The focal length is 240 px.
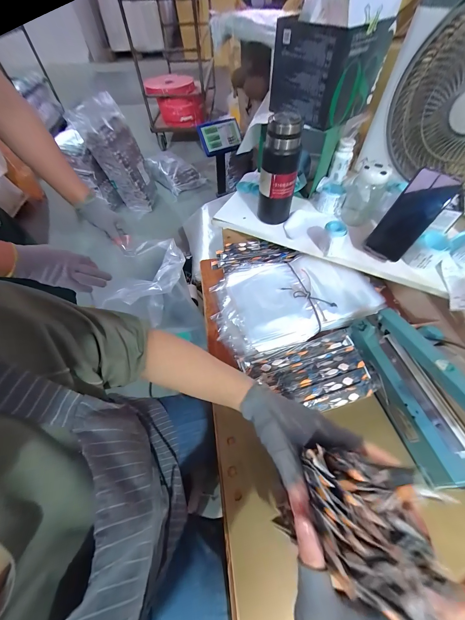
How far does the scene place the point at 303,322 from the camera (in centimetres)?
52.5

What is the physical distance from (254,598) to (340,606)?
34.5 cm

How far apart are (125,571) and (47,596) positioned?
60 millimetres

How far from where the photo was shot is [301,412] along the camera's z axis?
0.892 feet

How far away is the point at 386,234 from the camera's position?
50.1 cm

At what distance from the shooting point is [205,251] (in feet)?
3.506

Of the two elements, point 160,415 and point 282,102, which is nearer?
point 160,415

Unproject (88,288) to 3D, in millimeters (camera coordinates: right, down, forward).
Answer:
(-328, -49, 543)

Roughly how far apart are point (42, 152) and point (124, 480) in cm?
62.9

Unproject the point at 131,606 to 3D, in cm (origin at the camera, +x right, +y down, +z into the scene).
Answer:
(-8.7, 25.7, 20.7)

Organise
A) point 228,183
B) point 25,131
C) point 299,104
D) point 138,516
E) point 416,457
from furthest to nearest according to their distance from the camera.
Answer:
point 228,183
point 299,104
point 25,131
point 416,457
point 138,516

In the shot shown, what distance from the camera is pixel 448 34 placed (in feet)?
1.458

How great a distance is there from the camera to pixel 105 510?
189 mm

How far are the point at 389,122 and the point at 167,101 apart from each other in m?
1.955

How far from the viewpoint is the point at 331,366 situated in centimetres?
47.7

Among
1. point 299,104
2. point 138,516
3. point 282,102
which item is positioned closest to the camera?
point 138,516

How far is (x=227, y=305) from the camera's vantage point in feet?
1.922

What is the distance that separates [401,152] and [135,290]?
76.1 centimetres

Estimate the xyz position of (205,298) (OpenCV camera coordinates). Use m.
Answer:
(-0.071, -0.032, 0.632)

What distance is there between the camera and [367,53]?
0.461 meters

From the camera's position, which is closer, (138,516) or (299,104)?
(138,516)

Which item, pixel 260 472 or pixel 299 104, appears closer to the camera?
pixel 260 472

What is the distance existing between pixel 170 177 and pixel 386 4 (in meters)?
1.551
